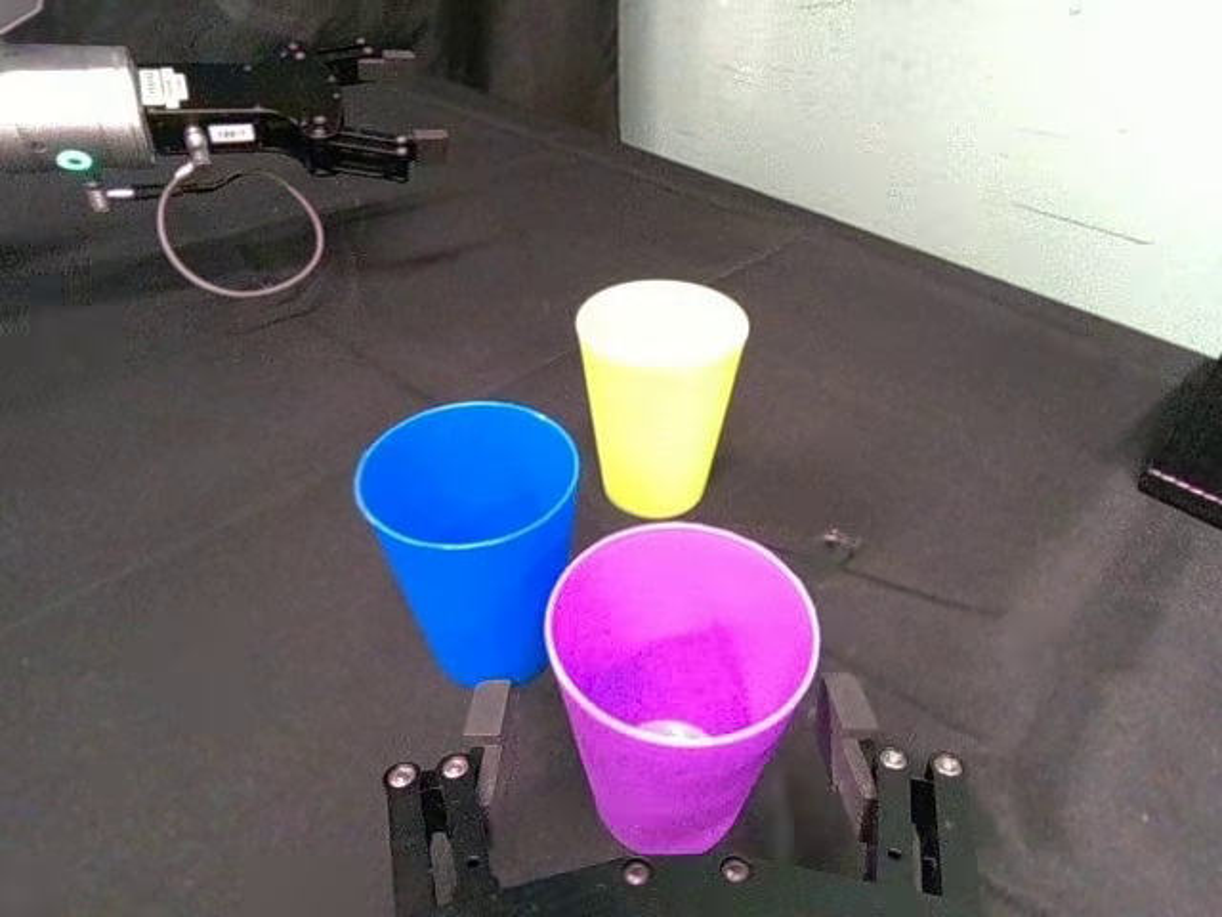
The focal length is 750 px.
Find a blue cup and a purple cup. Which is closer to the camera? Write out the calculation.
Blue cup: pixel (464, 488), depth ~ 25.5 cm
Purple cup: pixel (680, 631), depth ~ 21.7 cm
Depths: 21.7 < 25.5
Closer to the camera: purple cup
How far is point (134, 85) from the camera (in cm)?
36.5
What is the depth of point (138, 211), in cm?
55.2
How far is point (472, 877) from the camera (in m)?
0.136
